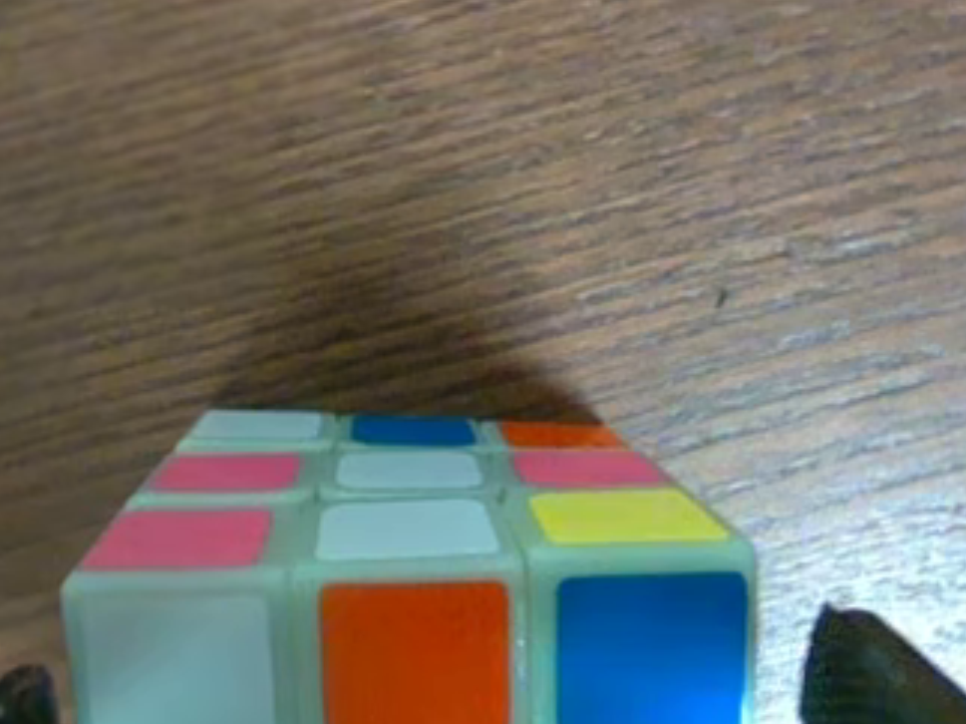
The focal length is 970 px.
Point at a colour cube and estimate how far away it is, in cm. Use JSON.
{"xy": [414, 608], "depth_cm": 7.7}
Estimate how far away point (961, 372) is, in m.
0.13
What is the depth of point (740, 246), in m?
0.13
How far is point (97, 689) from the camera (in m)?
0.08
